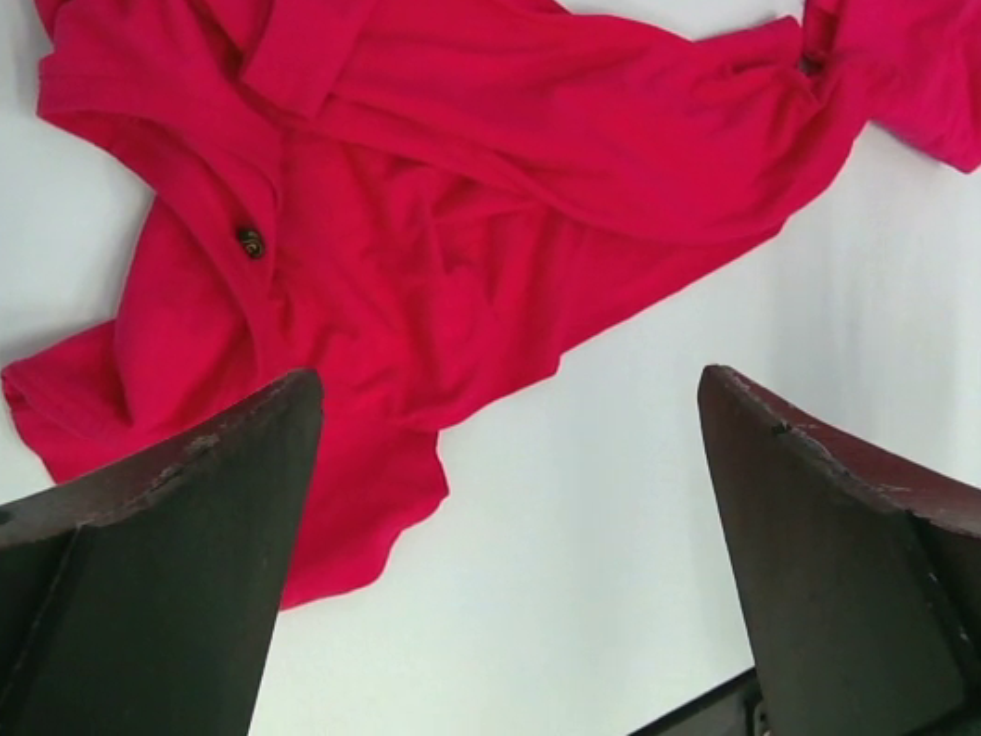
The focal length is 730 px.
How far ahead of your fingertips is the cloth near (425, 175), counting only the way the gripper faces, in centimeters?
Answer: 22.2 cm in the pointing direction.
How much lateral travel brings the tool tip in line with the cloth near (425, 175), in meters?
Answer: Roughly 0.047 m to the left for the cloth near (425, 175).
